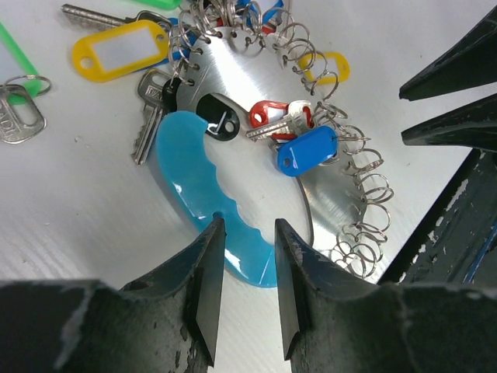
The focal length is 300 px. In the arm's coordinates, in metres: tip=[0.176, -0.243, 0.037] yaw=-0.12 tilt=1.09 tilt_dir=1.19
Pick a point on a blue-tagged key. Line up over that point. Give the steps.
Blue-tagged key: pixel (313, 148)
Where the gripper would land: (233, 225)
Offset right in the picture ≈ 0.053 m
Offset up in the picture ≈ 0.049 m
Picture right, in the arm's axes = (cos(yaw), sin(yaw)) = (cos(-0.12), sin(-0.12)) = (0.993, -0.120)
Picture up, in the arm's axes = (-sin(yaw), cos(yaw)) = (0.120, 0.993)
Move = offset right × picture right + offset up × picture up = 0.053 × (0.993, -0.120) + 0.049 × (0.120, 0.993) = (0.059, 0.042) m
Goal = tip + move = (0.176, -0.243) + (0.059, 0.042) = (0.235, -0.201) m
Length of the move = √(0.059² + 0.042²) = 0.072 m
Lined up already (within 0.02 m)? 0.072 ≥ 0.02, so no
